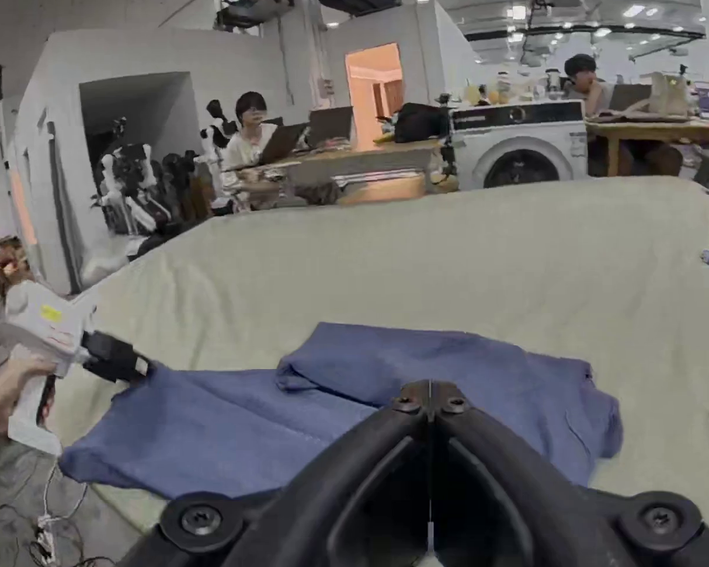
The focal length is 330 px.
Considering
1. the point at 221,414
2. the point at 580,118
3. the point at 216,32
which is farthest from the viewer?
the point at 216,32

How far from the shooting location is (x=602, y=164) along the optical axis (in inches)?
44.32

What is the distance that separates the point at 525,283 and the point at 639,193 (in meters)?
0.613

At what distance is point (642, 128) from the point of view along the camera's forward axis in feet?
2.818

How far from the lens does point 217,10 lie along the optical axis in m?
4.486

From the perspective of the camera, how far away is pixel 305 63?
17.412ft

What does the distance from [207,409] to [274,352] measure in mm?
130

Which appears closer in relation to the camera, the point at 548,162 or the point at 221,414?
the point at 221,414

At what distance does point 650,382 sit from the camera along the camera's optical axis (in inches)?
9.03

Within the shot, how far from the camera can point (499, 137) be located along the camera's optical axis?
118.7cm

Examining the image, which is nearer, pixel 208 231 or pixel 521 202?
pixel 521 202

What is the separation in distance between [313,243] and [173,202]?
462.3 cm

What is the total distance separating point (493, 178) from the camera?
129.9cm

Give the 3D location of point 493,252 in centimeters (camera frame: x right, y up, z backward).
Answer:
(25.7, 5.5, -57.6)

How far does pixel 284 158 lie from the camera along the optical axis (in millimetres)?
1533

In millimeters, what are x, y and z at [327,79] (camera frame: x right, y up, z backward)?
(-699, 3980, -5800)

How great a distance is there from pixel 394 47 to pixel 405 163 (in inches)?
218.03

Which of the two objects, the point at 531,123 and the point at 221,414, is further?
the point at 531,123

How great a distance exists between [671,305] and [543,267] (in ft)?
0.726

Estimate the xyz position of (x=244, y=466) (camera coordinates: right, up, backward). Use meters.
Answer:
(-0.115, -0.179, -0.292)

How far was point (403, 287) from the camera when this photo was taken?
546 mm

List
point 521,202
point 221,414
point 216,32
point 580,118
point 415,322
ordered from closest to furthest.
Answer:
point 221,414 → point 415,322 → point 521,202 → point 580,118 → point 216,32

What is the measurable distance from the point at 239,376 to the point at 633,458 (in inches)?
17.23
